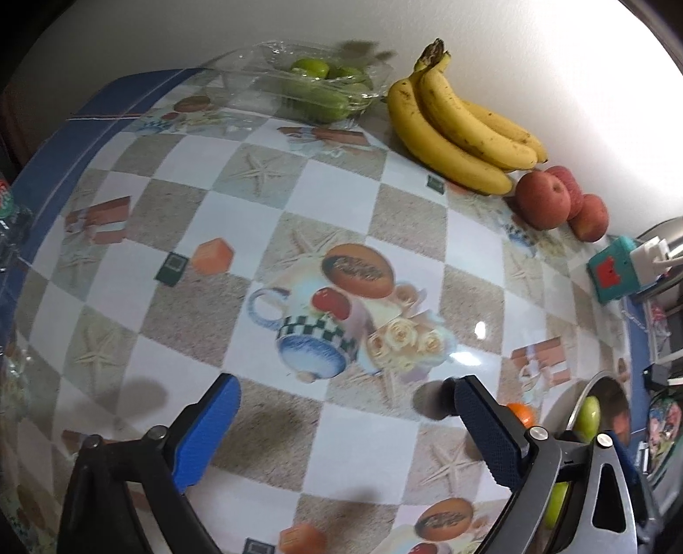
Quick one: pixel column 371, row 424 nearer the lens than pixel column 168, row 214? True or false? True.
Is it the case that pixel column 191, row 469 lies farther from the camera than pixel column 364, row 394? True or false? False.
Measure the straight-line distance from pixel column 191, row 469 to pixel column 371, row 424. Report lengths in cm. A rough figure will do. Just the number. 12
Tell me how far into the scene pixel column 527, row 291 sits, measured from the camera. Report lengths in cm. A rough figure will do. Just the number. 22
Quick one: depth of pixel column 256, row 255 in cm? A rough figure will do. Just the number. 18
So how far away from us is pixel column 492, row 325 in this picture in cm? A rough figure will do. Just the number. 20
